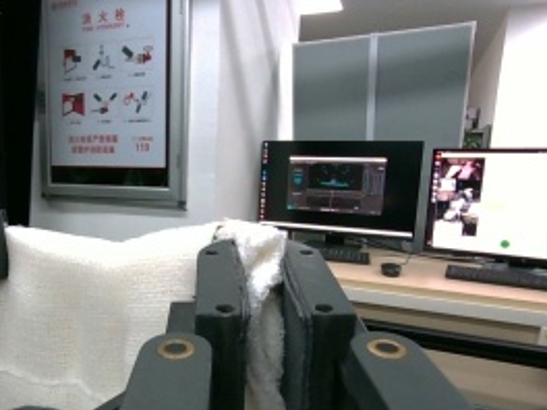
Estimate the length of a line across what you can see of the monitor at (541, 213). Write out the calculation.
Physical span ≈ 35.4 cm
Edge pixels: (540, 263), (544, 150)
Span in pixels = √((544 - 540)² + (263 - 150)²) = 113 px
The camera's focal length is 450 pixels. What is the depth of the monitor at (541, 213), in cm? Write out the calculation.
Depth = focal length × physical span / span in pixels = 450 × 35.4 / 113 = 141.0 cm
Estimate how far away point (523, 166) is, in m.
1.405
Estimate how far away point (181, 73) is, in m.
1.465
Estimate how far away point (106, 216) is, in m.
1.683
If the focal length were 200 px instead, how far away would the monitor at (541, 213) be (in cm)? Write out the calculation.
Depth = focal length × physical span / span in pixels = 200 × 35.4 / 113 = 62.7 cm
